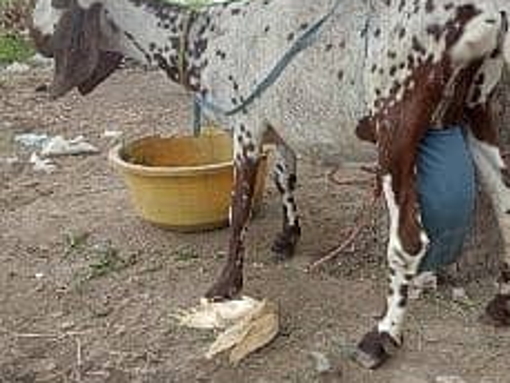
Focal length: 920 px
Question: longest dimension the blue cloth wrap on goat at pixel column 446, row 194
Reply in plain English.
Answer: Estimated 0.29 meters.

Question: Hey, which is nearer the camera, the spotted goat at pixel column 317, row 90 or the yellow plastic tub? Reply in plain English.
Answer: Looks like the spotted goat.

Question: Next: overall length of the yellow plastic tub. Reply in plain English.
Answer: Roughly 0.46 meters at its longest.

